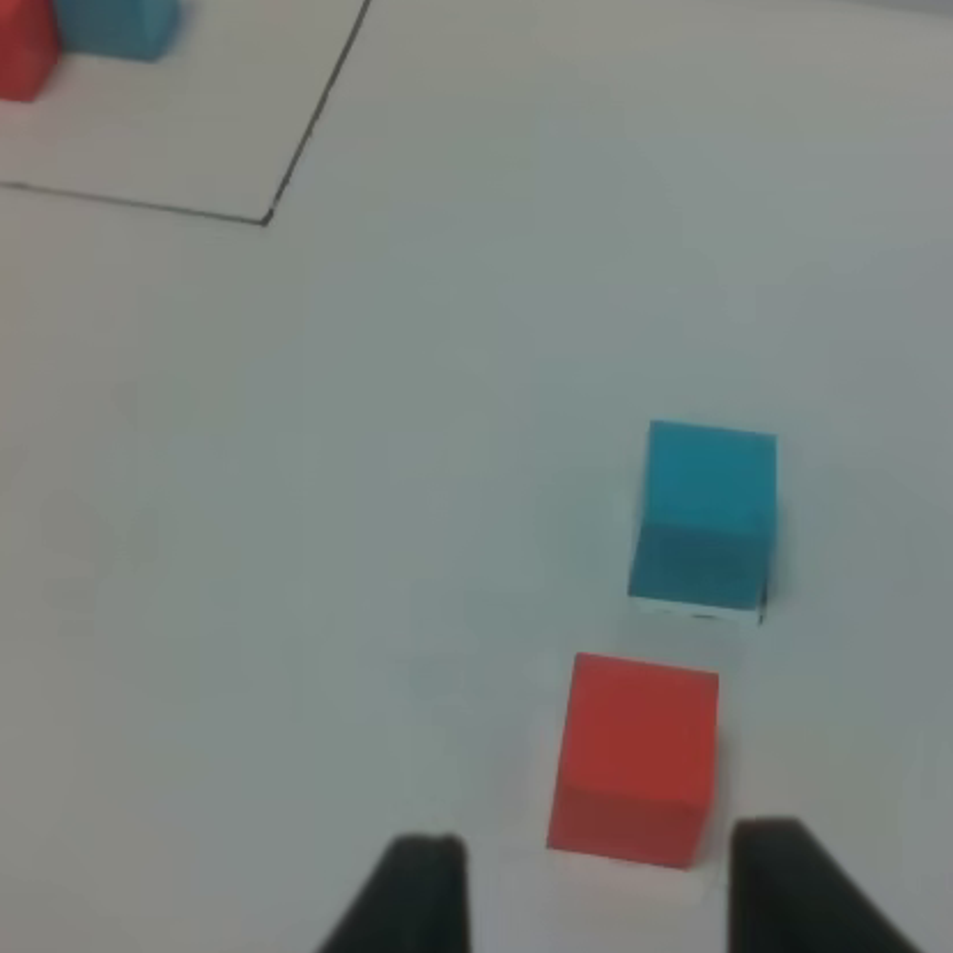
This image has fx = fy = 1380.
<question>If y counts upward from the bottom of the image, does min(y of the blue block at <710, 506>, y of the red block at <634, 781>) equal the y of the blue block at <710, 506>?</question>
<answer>no</answer>
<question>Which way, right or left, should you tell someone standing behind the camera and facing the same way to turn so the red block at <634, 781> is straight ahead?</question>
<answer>right</answer>
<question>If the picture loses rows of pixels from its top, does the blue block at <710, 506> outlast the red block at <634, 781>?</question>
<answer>no</answer>
